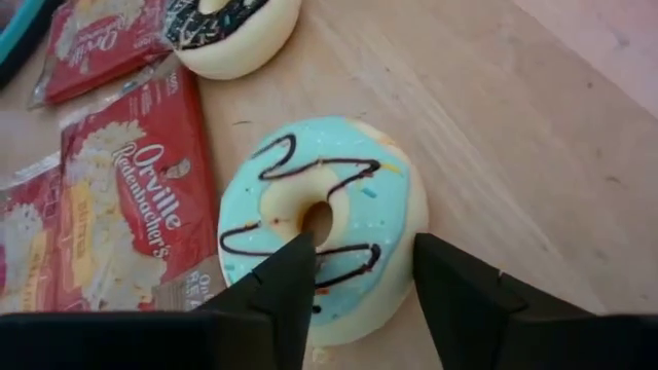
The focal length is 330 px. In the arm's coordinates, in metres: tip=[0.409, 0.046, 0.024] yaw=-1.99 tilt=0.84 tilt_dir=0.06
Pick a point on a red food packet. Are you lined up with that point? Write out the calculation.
Red food packet: pixel (138, 224)
Where the gripper would land if it went straight down: (362, 244)
Gap right in the picture ≈ -0.119 m
Gap up in the picture ≈ 0.020 m
Picture right, in the arm's axes = (cos(yaw), sin(yaw)) = (cos(-1.99), sin(-1.99)) = (-0.407, -0.913)
Picture up, in the arm's axes = (-sin(yaw), cos(yaw)) = (0.913, -0.407)
Move = gap right · picture right + gap up · picture up = -0.119 · (-0.407, -0.913) + 0.020 · (0.913, -0.407) = (0.067, 0.101) m
New position = tip + move = (0.409, 0.046) + (0.067, 0.101) = (0.476, 0.147) m
Length of the move = √(0.067² + 0.101²) = 0.121 m
Lined up (within 0.02 m)? 0.121 ≥ 0.02, so no
